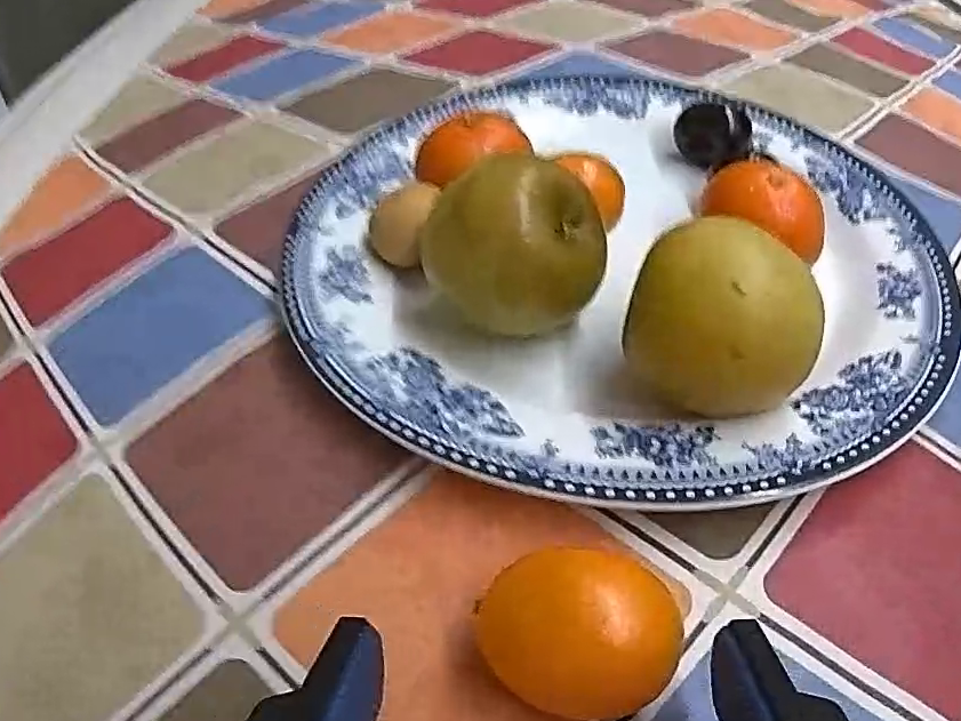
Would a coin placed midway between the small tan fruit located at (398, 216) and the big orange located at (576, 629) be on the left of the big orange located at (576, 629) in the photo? yes
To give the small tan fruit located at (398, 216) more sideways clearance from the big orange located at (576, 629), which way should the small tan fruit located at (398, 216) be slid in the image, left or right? left
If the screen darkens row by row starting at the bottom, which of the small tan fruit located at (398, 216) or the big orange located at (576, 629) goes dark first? the big orange
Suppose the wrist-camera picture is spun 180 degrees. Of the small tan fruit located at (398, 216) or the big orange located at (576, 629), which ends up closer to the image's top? the big orange
